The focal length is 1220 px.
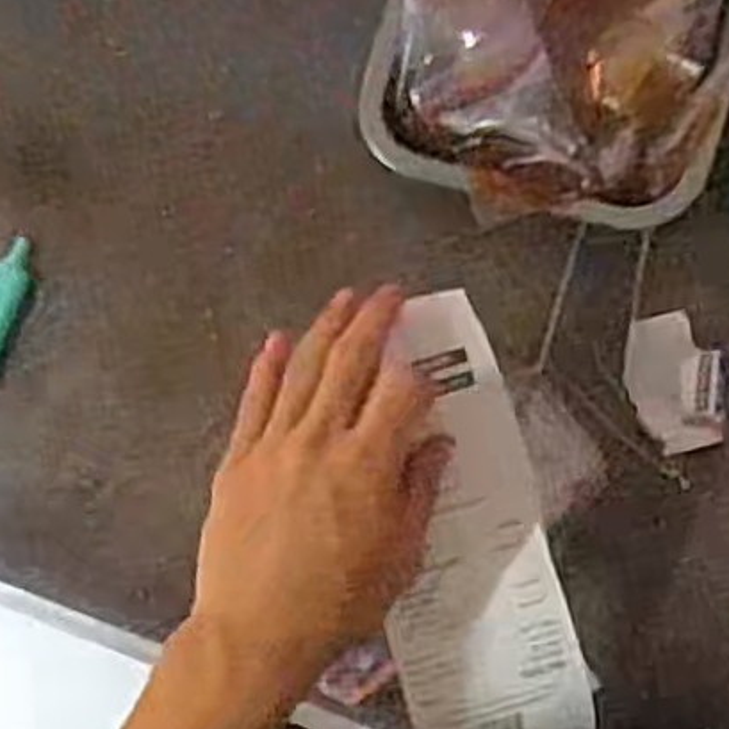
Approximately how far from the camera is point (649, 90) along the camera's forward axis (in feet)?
2.248

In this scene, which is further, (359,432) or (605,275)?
(605,275)

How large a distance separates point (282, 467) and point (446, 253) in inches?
9.22

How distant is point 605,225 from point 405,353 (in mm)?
190

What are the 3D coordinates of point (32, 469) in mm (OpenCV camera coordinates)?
(-200, 63, 721)

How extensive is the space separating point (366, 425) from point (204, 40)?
1.150 ft

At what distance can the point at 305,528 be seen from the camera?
0.478m

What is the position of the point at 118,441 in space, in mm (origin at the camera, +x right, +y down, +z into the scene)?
(-147, 46, 722)

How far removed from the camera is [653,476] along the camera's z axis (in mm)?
681

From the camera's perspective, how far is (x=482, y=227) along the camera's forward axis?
2.248 feet

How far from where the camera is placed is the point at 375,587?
19.70 inches

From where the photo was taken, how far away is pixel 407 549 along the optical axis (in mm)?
515

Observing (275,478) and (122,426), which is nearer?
(275,478)

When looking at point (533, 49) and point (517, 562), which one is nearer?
point (517, 562)

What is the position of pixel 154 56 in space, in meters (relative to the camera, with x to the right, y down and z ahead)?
(-0.128, -0.184, 0.761)

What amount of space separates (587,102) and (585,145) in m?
0.023

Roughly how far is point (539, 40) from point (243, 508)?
0.341 m

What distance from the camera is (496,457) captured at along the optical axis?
21.48 inches

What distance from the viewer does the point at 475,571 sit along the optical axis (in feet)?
1.736

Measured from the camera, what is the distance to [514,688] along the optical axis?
51.8 cm

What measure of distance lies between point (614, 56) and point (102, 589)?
41.3cm
